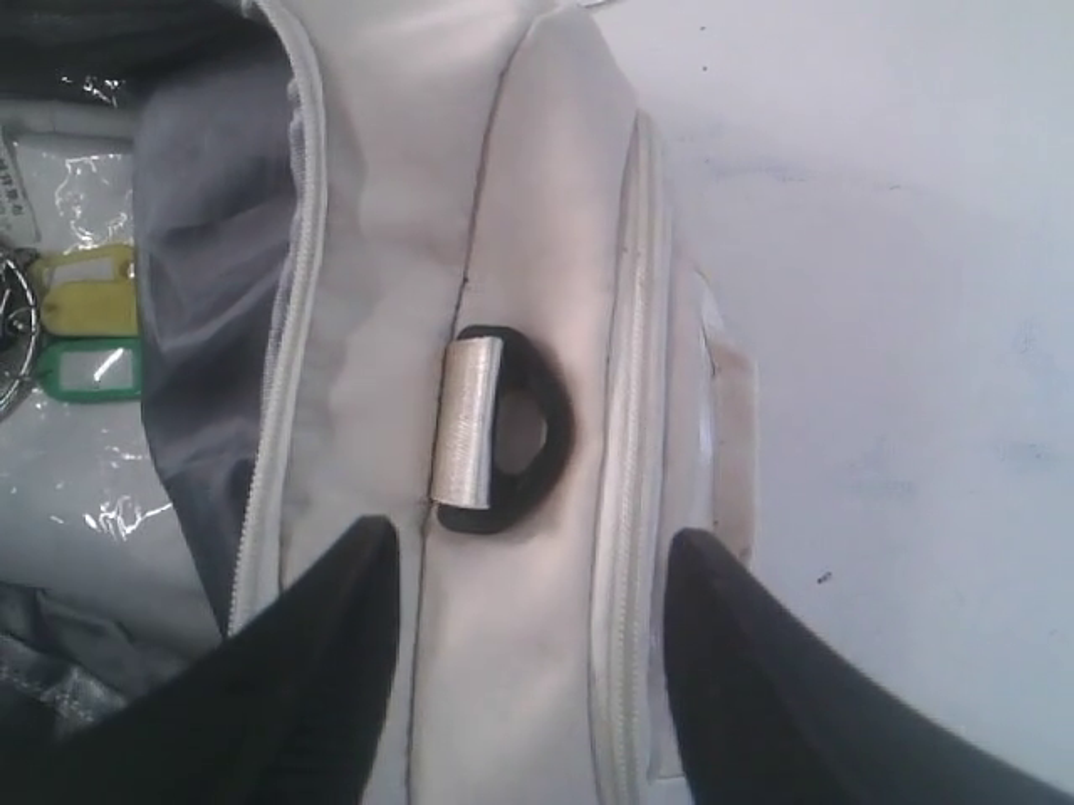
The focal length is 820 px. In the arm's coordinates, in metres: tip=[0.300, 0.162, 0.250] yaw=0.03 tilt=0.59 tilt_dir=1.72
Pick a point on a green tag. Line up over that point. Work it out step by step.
Green tag: at (96, 369)
Going straight down, the gripper lands at: (547, 577)
Error right in the picture ≈ -0.175 m
Error up in the picture ≈ 0.071 m
Picture right, in the arm's axes = (cos(yaw), sin(yaw)) = (cos(0.03), sin(0.03)) = (1.000, 0.030)
Picture up, in the arm's axes = (-sin(yaw), cos(yaw)) = (-0.030, 1.000)
Move = error right × picture right + error up × picture up = -0.175 × (1.000, 0.030) + 0.071 × (-0.030, 1.000) = (-0.177, 0.066) m
New position = tip + move = (0.300, 0.162) + (-0.177, 0.066) = (0.123, 0.228) m
Length of the move = √((-0.177)² + 0.066²) = 0.189 m
Lined up before moving (within 0.02 m)? 0.189 ≥ 0.02, so no
